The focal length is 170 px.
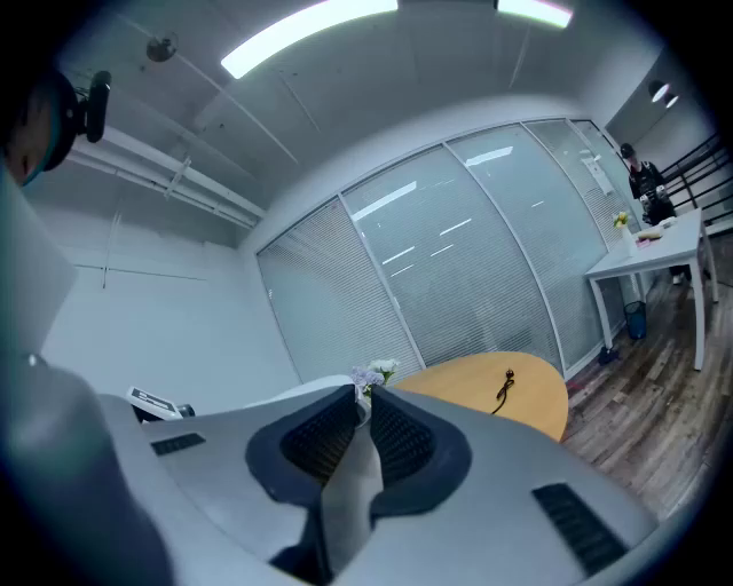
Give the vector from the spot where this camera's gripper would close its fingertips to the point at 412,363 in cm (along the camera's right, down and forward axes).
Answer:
(33.9, 44.3, 106.7)

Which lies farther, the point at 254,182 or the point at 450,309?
the point at 254,182

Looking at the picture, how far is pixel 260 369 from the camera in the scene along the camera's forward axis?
1.228 m

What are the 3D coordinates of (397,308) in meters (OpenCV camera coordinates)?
(0.224, 0.100, 1.223)

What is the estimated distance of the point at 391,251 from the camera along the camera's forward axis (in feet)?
4.128

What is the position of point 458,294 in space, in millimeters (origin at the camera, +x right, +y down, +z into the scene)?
(641, 1, 1122)

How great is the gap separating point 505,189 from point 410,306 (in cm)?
124.3

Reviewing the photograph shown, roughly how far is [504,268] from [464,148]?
1117 millimetres

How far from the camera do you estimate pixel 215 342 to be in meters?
1.020

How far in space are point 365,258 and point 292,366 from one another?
1125mm

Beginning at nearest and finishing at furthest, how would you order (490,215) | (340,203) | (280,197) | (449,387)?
(449,387)
(490,215)
(340,203)
(280,197)

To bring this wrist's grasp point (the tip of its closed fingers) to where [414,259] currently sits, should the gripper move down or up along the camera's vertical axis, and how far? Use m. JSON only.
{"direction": "up", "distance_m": 0.309}

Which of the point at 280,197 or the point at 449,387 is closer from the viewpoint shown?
the point at 449,387

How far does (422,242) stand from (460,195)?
0.514m

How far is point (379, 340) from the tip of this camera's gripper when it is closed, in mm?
1172

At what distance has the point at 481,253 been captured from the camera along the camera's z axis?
1.091 meters

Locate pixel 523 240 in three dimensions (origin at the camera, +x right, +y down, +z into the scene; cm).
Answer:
(117.9, -40.3, 100.2)

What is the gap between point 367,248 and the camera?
4.261 feet

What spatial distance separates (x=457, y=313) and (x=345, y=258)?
928 mm

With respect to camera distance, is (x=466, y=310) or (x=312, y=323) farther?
(x=312, y=323)

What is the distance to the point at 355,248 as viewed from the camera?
1321mm

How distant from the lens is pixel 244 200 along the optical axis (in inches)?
51.16

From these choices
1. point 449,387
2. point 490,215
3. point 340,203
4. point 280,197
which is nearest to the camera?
point 449,387

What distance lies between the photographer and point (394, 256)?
49.19 inches

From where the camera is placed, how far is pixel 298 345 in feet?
4.562

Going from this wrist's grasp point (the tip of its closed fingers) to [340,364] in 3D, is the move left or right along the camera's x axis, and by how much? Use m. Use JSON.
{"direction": "left", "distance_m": 0.198}

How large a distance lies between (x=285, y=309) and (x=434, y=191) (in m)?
1.583
